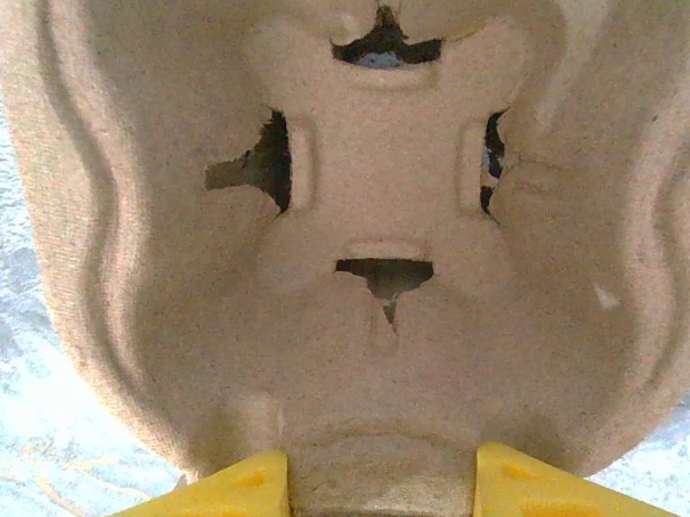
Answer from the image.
In this image, the depth of the carrier at pixel (387, 213) is roughly 13.1 cm.
The distance from the camera to the spot at pixel (9, 435) is 17.7 cm.
The distance between the lens and the spot at pixel (351, 380) is 9.4 cm.
When the spot at pixel (622, 225) and the spot at pixel (439, 356) are compared by camera distance, the farther is the spot at pixel (439, 356).
As the crow flies, the spot at pixel (247, 488) to the spot at pixel (9, 435) is 14.3 cm.
